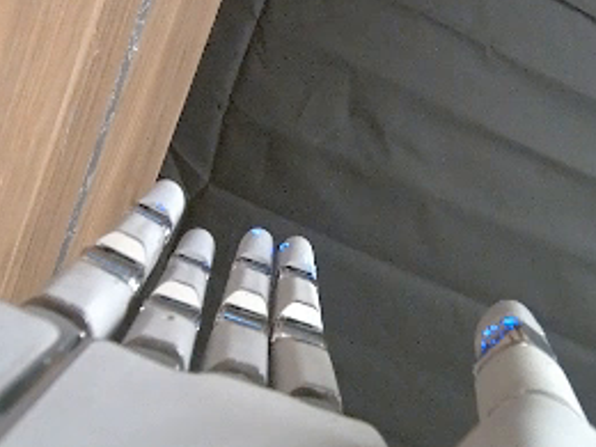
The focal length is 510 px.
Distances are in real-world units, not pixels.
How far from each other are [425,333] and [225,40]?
1.463 ft

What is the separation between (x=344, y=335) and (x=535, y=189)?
31.7 centimetres

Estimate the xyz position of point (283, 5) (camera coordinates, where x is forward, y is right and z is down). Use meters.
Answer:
(0.652, -0.017, -0.248)

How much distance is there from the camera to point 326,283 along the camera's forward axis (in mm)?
695

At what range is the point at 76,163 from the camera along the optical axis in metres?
0.388

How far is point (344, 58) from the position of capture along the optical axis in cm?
66.0

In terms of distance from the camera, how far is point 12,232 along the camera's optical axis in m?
0.329

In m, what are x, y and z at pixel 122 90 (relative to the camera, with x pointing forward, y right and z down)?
(0.423, -0.140, -0.098)

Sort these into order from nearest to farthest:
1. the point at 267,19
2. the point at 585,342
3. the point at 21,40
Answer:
the point at 21,40 < the point at 267,19 < the point at 585,342

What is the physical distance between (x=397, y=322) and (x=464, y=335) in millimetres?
97

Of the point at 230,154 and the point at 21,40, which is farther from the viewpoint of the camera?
the point at 230,154

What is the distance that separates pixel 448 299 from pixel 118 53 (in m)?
0.509

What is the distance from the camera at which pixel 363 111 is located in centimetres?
66.8

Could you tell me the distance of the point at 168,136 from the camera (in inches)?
25.05

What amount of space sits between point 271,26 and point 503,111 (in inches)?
12.41

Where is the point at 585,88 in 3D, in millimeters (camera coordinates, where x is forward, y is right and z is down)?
(669, 379, -163)

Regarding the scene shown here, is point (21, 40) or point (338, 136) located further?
point (338, 136)

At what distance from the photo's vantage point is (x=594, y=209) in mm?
689

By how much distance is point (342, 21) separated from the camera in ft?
2.149

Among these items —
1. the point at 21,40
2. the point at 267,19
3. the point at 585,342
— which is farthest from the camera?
the point at 585,342

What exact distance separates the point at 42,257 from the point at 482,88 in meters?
0.545

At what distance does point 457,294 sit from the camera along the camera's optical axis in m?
0.699
